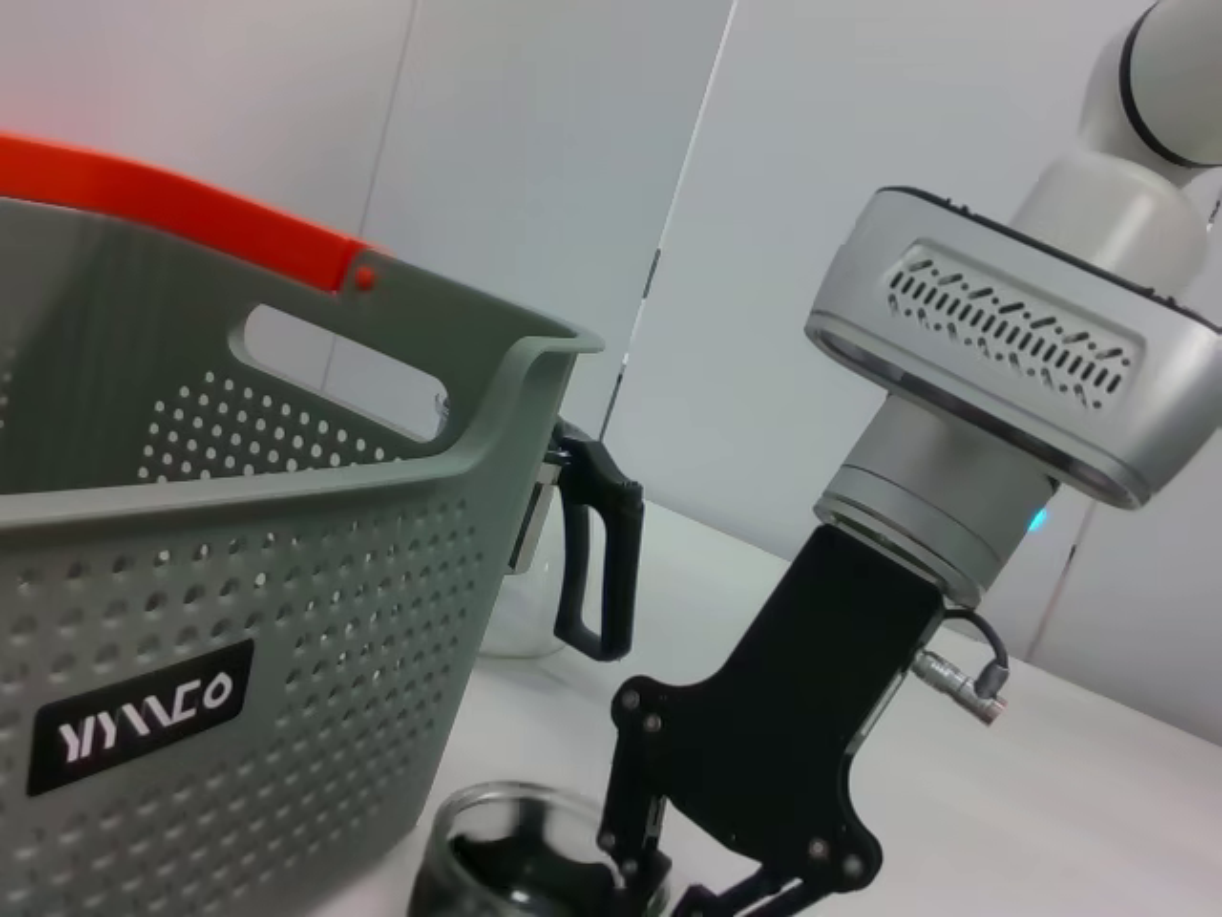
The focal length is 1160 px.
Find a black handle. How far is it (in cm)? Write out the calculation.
Position in the image: (592, 482)
Edge pixels: (597, 660), (599, 442)
Apparent span = sqrt((599 - 597)**2 + (660 - 442)**2) = 218 px
True span ~ 11.0 cm
Depth = focal length * true span / apparent span = 1160 * 11.0 / 218 = 58.5 cm
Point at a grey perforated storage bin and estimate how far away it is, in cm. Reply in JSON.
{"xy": [214, 797], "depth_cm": 29.5}
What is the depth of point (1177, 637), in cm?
83.4
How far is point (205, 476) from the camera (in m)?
0.494
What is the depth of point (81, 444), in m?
0.501
